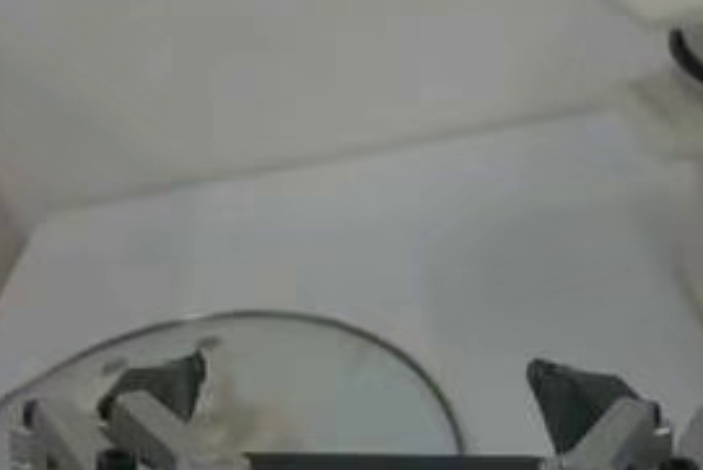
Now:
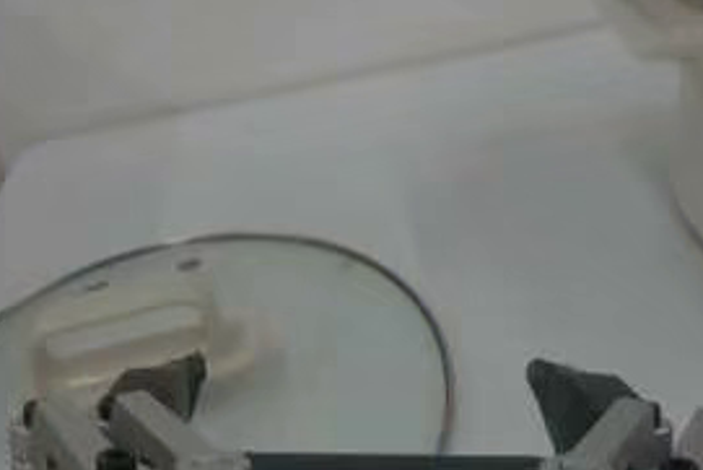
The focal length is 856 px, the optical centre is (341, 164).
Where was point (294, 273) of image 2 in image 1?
[310, 356]
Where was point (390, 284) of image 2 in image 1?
[406, 369]
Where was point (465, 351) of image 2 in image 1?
[481, 442]
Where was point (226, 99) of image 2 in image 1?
[245, 172]
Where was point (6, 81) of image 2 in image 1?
[29, 151]
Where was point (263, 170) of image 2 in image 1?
[280, 246]
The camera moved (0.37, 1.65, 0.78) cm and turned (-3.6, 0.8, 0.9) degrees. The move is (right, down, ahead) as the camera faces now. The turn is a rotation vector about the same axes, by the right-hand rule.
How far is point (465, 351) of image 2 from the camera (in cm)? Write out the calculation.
In image 1: (481, 442)
Lens distortion: small
Corrected for the turn = (481, 442) rotated by (3.6, -0.8, -0.9) degrees = (470, 381)
Disparity in y = 381 - 351 = 30 px
Pixels from centre = 381 - 164 = 217 px
Depth = (focal length * move down - pixels from centre * move ahead) / disparity = (856 * 1.65 - 217 * 0.78) / 30 = (1412.4 - 169.26) / 30 = 1243.14 / 30 = 41.4 cm
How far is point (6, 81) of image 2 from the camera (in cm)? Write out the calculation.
In image 1: (29, 151)
Lens distortion: small
Corrected for the turn = (29, 151) rotated by (3.6, -0.8, -0.9) degrees = (14, 102)
Disparity in y = 102 - 81 = 21 px
Pixels from centre = 102 - 164 = -62 px
Depth = (focal length * move down - pixels from centre * move ahead) / disparity = (856 * 1.65 - (-62) * 0.78) / 21 = (1412.4 - (-48.36)) / 21 = 1460.76 / 21 = 69.6 cm
